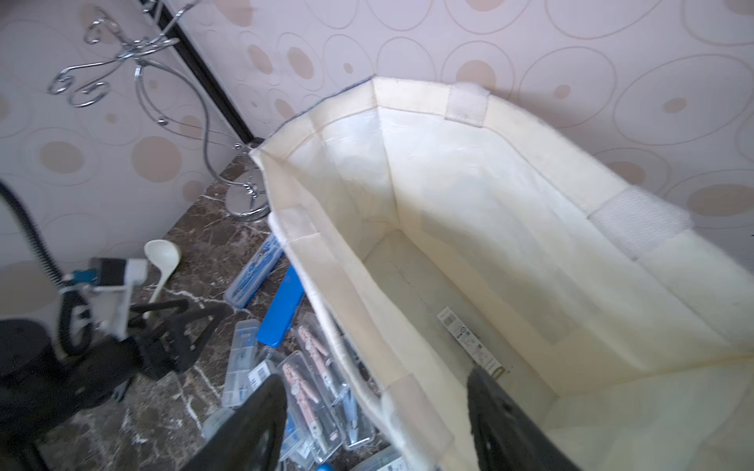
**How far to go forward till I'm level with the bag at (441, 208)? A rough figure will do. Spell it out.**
Two hundred seventy-four millimetres.

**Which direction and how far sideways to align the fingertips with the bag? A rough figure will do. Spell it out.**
Right eighty-seven millimetres.

